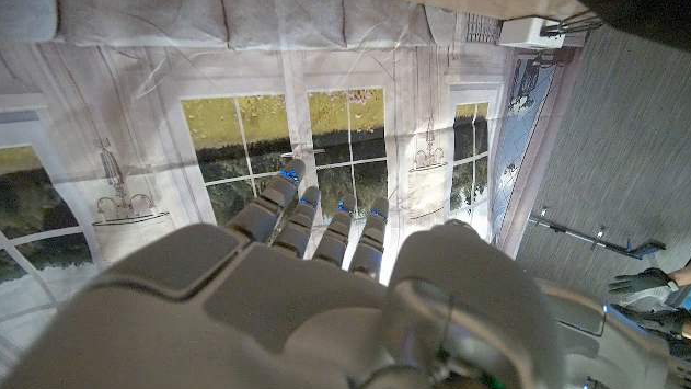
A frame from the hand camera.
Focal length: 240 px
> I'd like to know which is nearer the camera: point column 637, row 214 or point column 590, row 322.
Point column 590, row 322, by the look of it.
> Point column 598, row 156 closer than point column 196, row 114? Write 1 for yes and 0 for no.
0
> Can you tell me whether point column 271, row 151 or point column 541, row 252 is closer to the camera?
Closer: point column 271, row 151
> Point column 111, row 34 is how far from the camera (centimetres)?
It's 33.2 cm away.
